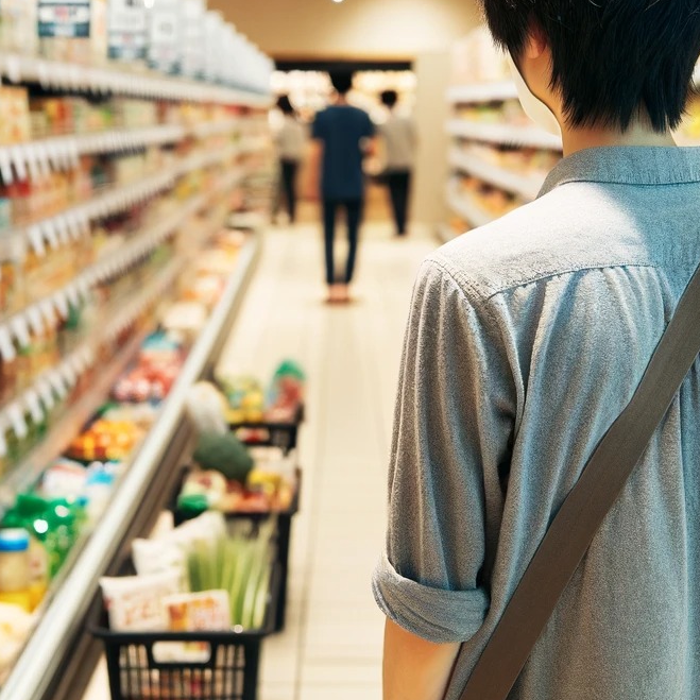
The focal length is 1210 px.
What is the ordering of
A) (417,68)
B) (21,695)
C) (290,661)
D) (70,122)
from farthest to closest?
1. (417,68)
2. (70,122)
3. (290,661)
4. (21,695)

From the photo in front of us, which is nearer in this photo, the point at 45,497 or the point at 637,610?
the point at 637,610

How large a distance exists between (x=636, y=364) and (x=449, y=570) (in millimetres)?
303

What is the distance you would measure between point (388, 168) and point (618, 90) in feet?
48.9

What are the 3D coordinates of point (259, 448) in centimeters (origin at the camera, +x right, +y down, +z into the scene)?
(-35, 38, 465)

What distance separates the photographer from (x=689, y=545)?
4.37ft

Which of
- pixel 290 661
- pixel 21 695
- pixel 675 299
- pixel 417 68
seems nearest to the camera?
pixel 675 299

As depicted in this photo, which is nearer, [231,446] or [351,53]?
[231,446]

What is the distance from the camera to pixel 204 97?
9.40m

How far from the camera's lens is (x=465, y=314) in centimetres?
123

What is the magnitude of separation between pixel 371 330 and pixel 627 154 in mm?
8069

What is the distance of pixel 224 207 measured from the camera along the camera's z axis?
42.7 feet

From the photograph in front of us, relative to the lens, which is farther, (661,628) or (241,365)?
(241,365)

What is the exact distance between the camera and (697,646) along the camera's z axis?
4.48 feet

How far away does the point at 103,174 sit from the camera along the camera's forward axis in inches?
225

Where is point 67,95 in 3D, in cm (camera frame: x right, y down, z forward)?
(-130, -118, 554)

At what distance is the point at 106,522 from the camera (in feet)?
13.4

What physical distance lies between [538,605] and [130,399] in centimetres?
451

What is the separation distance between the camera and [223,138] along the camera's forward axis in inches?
483

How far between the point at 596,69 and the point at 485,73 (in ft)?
35.7

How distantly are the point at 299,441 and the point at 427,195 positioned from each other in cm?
1150

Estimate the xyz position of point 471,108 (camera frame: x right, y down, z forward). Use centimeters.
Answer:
(144, -287, 1439)

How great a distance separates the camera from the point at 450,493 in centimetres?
130
